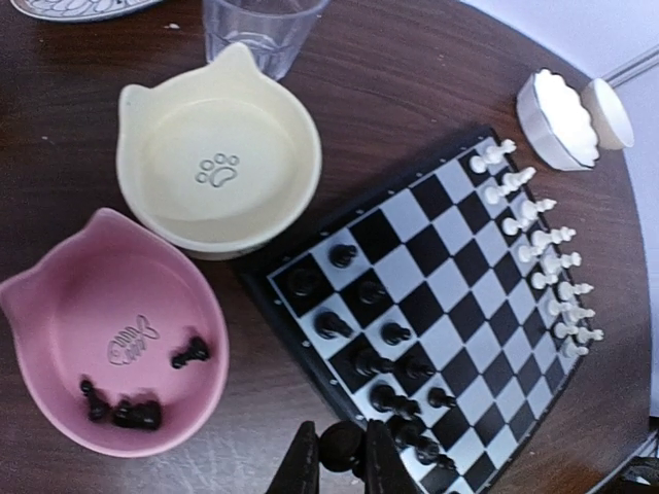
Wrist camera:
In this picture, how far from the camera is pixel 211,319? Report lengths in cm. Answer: 18.3 cm
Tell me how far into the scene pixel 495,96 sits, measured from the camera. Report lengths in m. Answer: 0.354 m
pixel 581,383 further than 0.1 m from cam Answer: Yes
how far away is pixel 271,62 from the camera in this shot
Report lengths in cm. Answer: 21.4 cm
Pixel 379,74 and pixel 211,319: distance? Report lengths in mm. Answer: 260 mm
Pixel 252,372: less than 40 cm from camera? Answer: Yes
